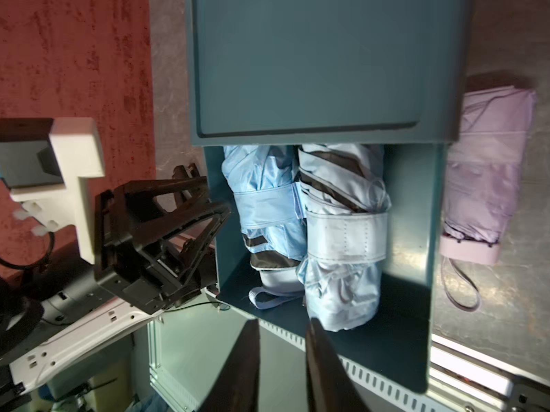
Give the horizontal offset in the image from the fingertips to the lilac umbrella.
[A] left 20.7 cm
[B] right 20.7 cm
B
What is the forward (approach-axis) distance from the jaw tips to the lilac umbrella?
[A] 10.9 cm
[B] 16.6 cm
B
